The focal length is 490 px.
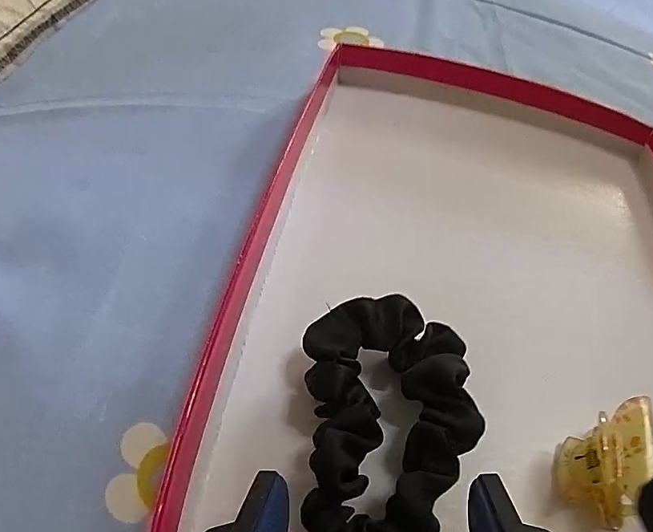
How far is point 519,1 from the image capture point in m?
0.417

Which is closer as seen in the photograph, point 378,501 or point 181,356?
point 378,501

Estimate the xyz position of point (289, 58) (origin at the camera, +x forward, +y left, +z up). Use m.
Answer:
(0.313, 0.027, 0.140)

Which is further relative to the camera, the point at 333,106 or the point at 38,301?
the point at 333,106

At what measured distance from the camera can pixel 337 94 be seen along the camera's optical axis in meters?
0.286

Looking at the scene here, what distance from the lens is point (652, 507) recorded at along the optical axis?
3.95 inches

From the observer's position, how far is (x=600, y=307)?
0.198m

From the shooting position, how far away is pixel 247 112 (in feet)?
0.895

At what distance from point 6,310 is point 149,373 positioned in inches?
3.25

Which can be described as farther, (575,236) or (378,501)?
(575,236)

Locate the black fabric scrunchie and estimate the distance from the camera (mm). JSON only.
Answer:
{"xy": [391, 439], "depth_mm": 152}

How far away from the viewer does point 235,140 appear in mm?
256

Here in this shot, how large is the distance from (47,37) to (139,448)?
39.1cm

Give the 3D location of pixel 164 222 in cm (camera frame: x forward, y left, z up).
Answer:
(21.9, 7.4, 2.2)

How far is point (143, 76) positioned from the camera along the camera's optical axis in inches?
11.90

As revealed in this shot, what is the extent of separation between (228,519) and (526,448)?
4.13 inches

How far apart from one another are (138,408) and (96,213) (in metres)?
0.109

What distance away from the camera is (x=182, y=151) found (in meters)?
0.251
